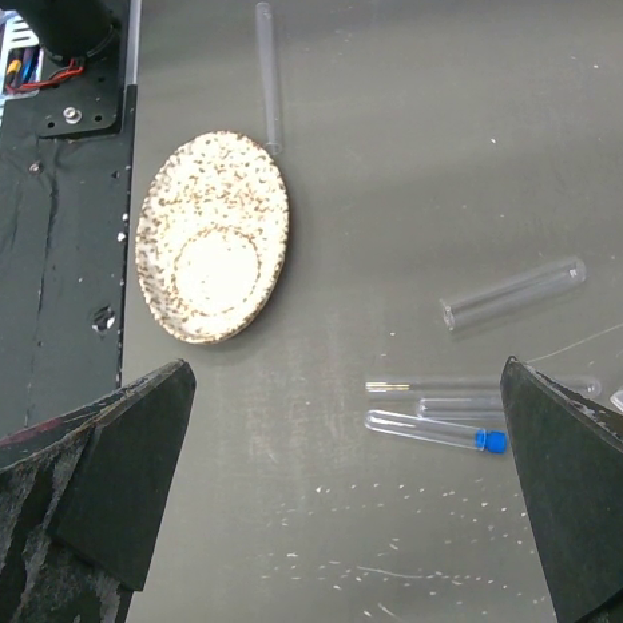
When the gripper slides sideways to push the wider test tube near [554, 278], which side of the gripper trails, left or right, from the camera's view?
A. left
B. right
=> A.
If this photo were flipped vertically, top to bottom, would the wider test tube near [554, 278] be on the left or right side of the long thin tube near [266, 35]?
A. right
B. left
=> A.
Which has less clearance from the photo's top edge, the long thin tube near [266, 35] or the wider test tube near [554, 278]?
A. the long thin tube
B. the wider test tube
=> A.
Suppose the image is a map with north at the top. Is the wider test tube near [554, 278] north of the long thin tube near [266, 35]?
A. no
B. yes
=> A.
